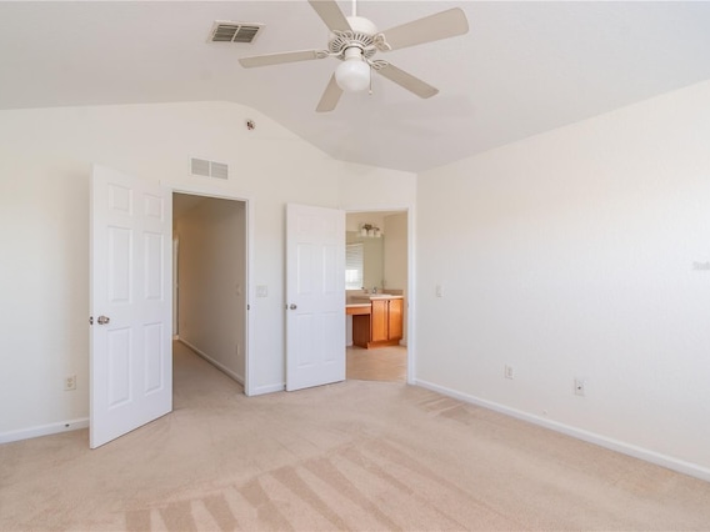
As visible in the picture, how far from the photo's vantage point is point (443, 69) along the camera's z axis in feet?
8.19

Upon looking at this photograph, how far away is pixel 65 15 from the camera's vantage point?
186cm

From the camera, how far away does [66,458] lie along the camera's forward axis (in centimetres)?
237

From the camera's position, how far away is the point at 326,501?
2.00m

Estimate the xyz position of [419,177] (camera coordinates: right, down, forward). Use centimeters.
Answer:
(70, -97, 419)

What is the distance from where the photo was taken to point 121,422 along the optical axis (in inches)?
107

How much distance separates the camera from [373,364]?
5048 millimetres

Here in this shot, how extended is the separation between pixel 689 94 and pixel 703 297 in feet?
4.06

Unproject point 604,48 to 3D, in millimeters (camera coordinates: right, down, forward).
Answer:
(1368, -1202, 2156)

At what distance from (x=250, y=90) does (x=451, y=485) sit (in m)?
3.28

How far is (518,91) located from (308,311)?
2678 mm

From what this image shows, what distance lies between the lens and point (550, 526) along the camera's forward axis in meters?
1.87

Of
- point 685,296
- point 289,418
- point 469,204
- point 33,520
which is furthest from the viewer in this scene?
point 469,204

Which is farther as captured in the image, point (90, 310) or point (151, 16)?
point (90, 310)

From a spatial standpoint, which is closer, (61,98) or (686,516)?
(686,516)

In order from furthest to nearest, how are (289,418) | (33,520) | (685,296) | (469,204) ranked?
(469,204)
(289,418)
(685,296)
(33,520)

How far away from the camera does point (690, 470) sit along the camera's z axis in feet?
7.80

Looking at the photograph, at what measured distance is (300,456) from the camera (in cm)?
247

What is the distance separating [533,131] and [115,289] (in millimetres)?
3424

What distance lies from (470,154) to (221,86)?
2.29 meters

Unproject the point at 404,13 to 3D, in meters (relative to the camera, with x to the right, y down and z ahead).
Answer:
(0.26, -1.37, 2.07)

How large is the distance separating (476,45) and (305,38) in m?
1.04

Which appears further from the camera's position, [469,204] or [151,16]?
[469,204]
